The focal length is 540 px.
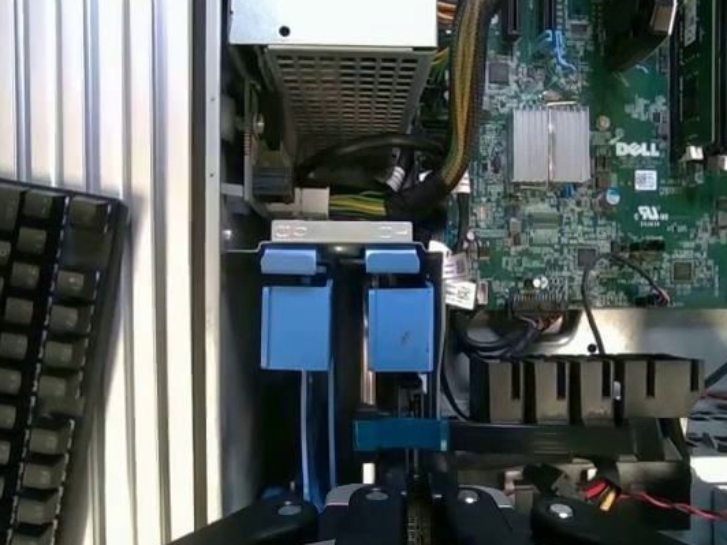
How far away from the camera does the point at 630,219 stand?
1.032ft

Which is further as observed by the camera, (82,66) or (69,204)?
(82,66)

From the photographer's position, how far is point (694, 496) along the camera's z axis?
9.06 inches

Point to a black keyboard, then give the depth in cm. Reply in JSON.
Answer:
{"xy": [2, 396], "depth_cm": 29.4}

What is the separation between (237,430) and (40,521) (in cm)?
18.4

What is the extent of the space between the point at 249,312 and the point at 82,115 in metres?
0.23

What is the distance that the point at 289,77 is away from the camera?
184mm

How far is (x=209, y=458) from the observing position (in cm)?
15.3

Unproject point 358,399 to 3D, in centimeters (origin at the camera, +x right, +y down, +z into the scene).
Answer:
(-0.2, 4.3, 18.2)

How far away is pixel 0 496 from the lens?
28.5 centimetres

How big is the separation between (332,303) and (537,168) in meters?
0.18

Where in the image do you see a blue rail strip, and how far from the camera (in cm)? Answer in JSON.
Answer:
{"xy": [402, 435], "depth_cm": 16.6}

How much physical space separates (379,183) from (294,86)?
125 mm

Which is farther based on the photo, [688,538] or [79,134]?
[79,134]

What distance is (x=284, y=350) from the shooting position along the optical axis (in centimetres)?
16.9

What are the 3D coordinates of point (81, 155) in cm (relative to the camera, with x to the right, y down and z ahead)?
(-17.2, -7.2, 33.0)

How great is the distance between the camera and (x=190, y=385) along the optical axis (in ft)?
1.07

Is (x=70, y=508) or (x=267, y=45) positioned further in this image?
(x=70, y=508)

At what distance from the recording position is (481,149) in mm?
314
